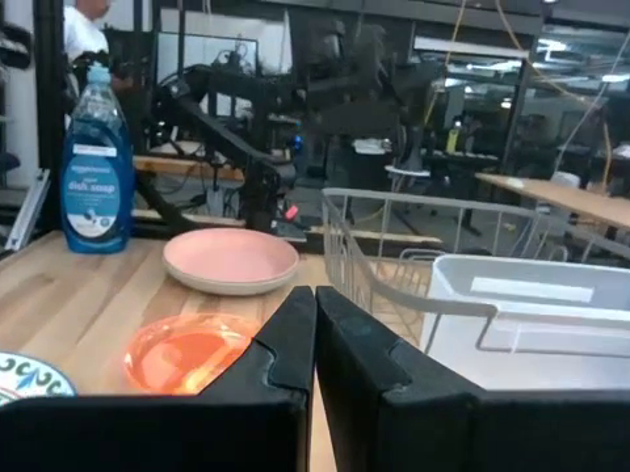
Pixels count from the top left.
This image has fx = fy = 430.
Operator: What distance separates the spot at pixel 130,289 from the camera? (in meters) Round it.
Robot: 0.54 m.
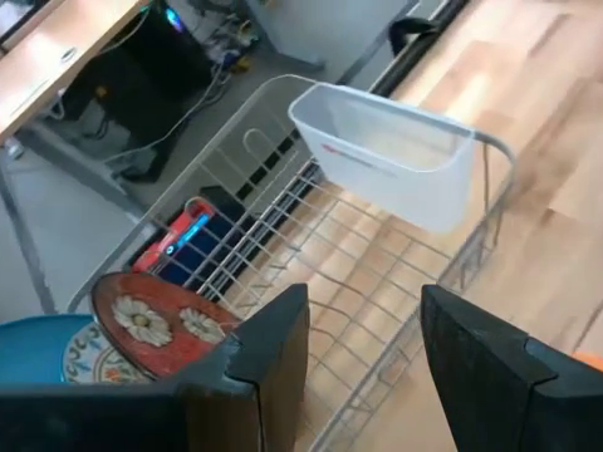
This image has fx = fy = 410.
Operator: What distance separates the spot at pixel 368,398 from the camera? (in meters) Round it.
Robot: 0.39 m.
